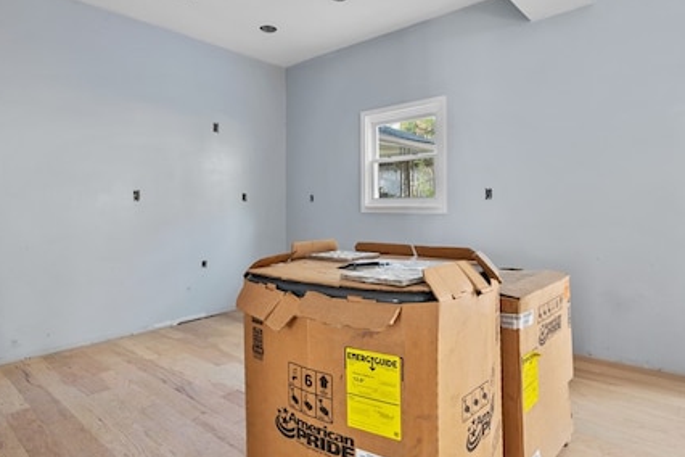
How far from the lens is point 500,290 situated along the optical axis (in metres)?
1.49

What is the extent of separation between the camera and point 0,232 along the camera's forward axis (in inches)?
110

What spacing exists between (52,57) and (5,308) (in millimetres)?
1890

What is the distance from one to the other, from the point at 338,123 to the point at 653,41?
2.62 m

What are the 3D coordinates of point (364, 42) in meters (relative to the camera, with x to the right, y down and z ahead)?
(0.20, -1.89, 4.16)

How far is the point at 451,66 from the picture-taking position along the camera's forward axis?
11.8ft

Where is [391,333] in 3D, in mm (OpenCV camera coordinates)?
(104, 232, 953)

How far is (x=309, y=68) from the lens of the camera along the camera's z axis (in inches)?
183

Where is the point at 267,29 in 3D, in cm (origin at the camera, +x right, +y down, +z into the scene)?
(-71, -186, 377)

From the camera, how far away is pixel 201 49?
13.1 ft

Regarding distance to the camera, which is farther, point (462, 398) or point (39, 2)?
point (39, 2)

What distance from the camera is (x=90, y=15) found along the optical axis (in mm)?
3166

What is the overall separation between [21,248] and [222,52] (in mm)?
2601

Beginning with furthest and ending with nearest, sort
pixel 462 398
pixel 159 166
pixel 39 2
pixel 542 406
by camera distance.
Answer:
pixel 159 166, pixel 39 2, pixel 542 406, pixel 462 398

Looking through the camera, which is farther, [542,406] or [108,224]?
[108,224]

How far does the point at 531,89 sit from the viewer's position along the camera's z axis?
3242 millimetres

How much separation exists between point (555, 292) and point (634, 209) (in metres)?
1.61

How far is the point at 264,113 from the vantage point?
15.3ft

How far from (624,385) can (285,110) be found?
4.02 meters

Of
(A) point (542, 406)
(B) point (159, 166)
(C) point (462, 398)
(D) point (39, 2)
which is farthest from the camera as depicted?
(B) point (159, 166)

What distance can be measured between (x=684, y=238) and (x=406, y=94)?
2309 mm

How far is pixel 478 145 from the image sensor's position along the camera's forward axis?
3.50 metres

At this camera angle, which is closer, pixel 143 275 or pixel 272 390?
pixel 272 390
